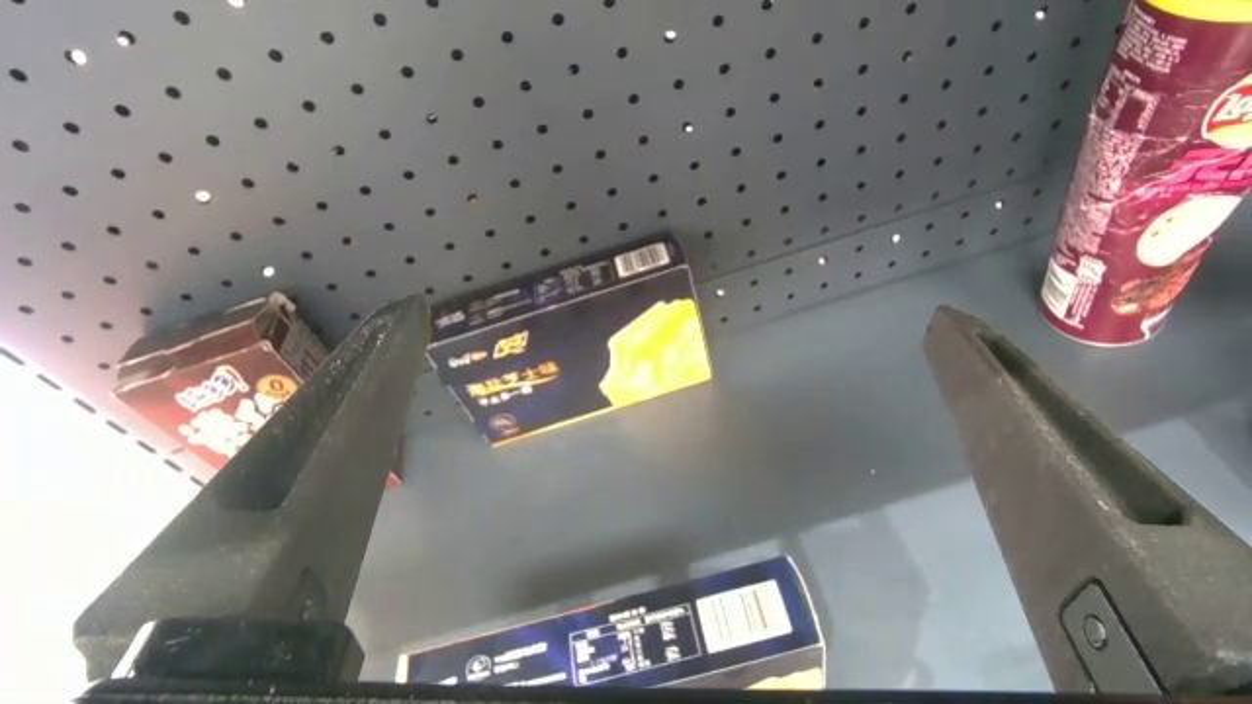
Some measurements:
[request] Sanity check: how long is the dark blue cracker box at [562, 345] really? Answer in a sentence.
[reply] At full length, the dark blue cracker box at [562, 345] measures close to 16.3 centimetres.
[request] How far is it from the can at [1162, 173] over to the dark blue cracker box at [562, 345]? Answer in a sentence.
[reply] The distance from the can at [1162, 173] to the dark blue cracker box at [562, 345] is 32.4 centimetres.
[request] Can you tell how far the dark blue cracker box at [562, 345] is from the camera? Answer in a sentence.
[reply] The distance between the camera and the dark blue cracker box at [562, 345] comes out to 39.4 centimetres.
